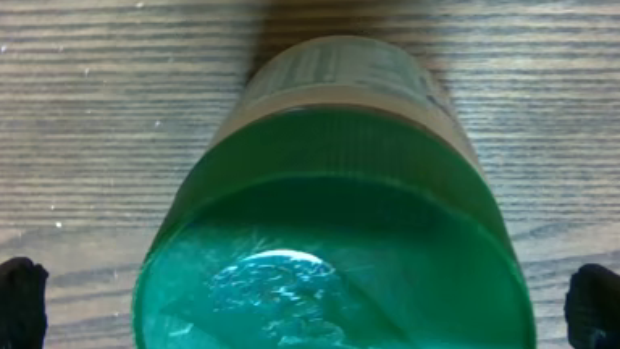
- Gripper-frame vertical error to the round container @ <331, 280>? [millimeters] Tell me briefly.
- Offset is 19 mm up.
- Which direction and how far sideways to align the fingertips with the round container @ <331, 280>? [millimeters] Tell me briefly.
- Close to 2 mm right.
